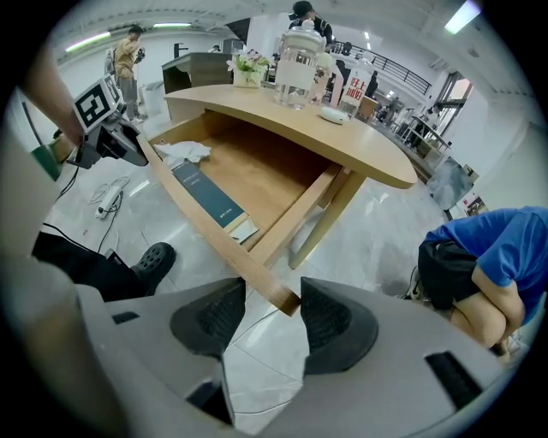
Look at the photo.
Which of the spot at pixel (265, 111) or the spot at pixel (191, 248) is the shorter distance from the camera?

the spot at pixel (265, 111)

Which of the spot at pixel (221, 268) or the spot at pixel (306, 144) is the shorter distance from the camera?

the spot at pixel (306, 144)

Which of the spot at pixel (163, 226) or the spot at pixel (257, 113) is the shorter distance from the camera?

the spot at pixel (257, 113)

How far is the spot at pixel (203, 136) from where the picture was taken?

28.8 cm

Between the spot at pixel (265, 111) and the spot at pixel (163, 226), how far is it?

62.7 cm

